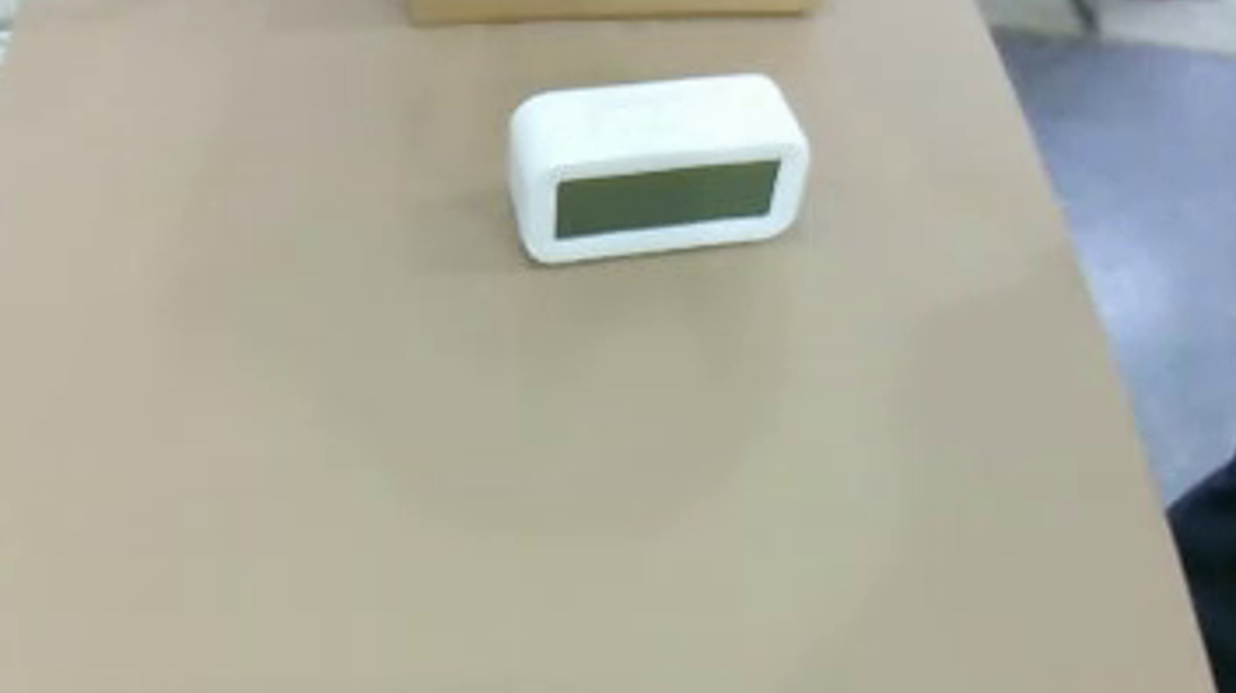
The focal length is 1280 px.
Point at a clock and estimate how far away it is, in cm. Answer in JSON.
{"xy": [663, 166], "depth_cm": 56.6}
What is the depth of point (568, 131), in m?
0.56
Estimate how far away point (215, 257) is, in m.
0.60
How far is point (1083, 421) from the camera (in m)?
0.59
